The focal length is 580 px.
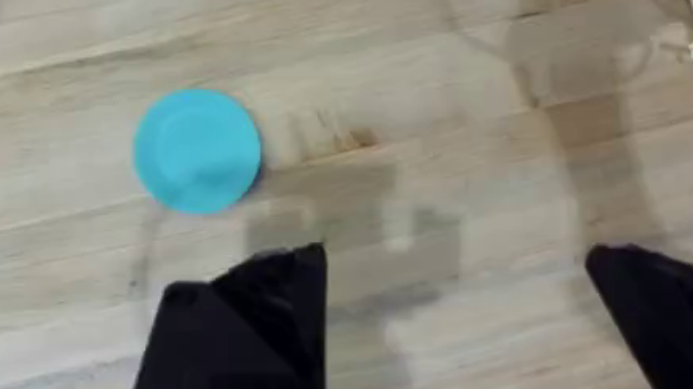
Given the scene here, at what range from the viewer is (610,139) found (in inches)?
22.88

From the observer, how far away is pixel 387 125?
1.836 feet

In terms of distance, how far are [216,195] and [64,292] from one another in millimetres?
166

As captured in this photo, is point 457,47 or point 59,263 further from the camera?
point 457,47

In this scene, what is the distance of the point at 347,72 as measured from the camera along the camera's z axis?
1.829ft

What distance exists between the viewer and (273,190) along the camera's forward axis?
1.793ft

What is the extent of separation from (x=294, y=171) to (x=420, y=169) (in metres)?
0.121

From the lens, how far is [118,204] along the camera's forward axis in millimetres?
532

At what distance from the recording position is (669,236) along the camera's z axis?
1.916 ft

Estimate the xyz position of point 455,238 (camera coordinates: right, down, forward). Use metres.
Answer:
(0.105, 0.042, 0.562)

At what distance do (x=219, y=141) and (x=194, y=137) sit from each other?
0.078 feet

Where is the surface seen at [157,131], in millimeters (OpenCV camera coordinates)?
(-175, -58, 533)

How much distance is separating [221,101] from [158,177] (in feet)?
0.299

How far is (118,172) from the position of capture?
53.3cm

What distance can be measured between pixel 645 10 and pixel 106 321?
599 mm

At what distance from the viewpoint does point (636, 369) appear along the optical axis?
1.890 ft

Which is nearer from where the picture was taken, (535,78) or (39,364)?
(39,364)

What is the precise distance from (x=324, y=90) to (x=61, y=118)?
24.5cm

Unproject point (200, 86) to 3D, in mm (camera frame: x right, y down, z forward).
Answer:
(-137, -101, 543)

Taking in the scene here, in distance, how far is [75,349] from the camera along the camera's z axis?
0.523m

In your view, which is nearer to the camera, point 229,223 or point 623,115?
point 229,223
